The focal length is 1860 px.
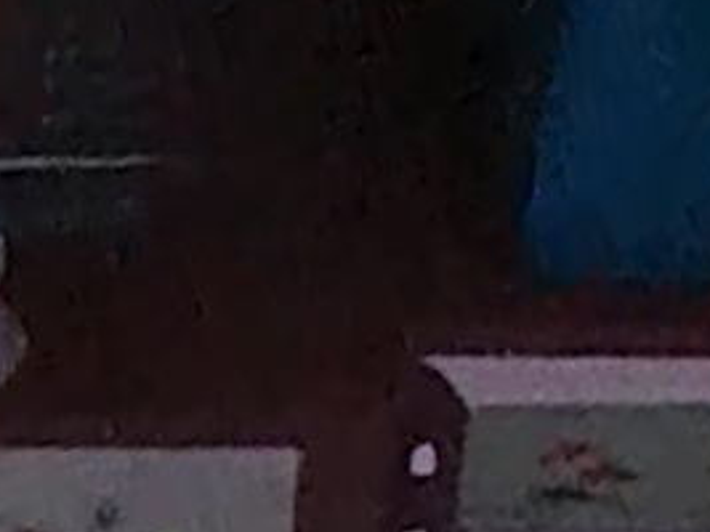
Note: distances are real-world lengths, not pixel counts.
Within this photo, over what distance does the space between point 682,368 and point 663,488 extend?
103mm

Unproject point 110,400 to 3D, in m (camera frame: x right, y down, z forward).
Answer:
(-0.151, 0.083, 1.147)

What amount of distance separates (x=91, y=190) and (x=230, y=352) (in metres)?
0.220

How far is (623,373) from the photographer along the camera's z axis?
119.1cm

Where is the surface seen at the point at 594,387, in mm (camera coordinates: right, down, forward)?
(147, 74, 1198)

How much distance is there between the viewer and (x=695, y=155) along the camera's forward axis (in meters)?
1.169

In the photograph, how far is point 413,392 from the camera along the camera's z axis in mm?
1212

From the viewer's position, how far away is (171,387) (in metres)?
1.166

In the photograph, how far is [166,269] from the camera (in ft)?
3.543

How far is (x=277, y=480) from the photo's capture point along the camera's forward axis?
112.3cm

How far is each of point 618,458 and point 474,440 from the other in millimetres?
102

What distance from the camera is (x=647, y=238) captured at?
1.169m

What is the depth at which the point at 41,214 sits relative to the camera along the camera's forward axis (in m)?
0.993

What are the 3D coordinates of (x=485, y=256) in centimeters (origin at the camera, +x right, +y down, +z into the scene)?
(7.9, -0.6, 117.4)

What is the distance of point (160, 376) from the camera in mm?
1161
